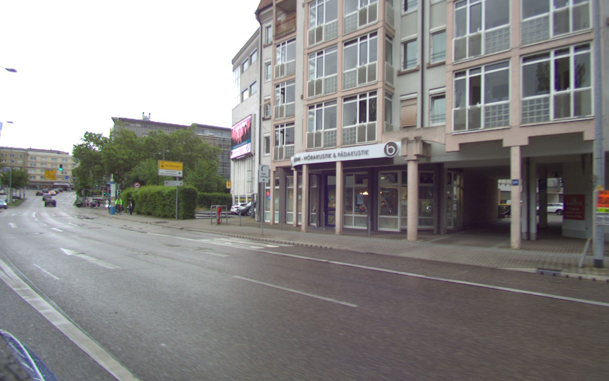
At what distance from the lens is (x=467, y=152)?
14.2 metres

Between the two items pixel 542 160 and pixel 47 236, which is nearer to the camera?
pixel 542 160

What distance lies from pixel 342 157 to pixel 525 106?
7.60 meters

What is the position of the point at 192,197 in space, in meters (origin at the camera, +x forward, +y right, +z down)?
(27.35, -9.35, 0.54)

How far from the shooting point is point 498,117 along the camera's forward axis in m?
12.5

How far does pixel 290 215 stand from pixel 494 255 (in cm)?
1454

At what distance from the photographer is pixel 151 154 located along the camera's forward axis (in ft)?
244

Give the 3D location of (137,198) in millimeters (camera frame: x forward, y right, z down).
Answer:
(35443, -18107, 827)

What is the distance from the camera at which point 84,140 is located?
68.5 metres

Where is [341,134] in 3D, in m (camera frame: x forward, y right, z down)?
(16.81, 1.81, -2.71)

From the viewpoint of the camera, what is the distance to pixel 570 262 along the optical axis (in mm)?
9687

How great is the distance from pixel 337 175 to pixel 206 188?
145 feet

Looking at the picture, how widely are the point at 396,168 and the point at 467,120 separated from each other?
486 centimetres

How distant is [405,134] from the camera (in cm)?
1464

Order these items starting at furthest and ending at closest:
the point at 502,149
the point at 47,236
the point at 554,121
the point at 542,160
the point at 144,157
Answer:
1. the point at 144,157
2. the point at 47,236
3. the point at 542,160
4. the point at 502,149
5. the point at 554,121

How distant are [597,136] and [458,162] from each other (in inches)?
186

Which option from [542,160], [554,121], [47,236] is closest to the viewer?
[554,121]

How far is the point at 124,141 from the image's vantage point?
68.2m

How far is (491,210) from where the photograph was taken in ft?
83.9

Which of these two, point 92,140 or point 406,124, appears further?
point 92,140

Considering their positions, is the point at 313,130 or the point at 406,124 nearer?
the point at 406,124

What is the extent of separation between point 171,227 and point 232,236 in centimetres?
867

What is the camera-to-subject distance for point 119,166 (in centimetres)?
6025
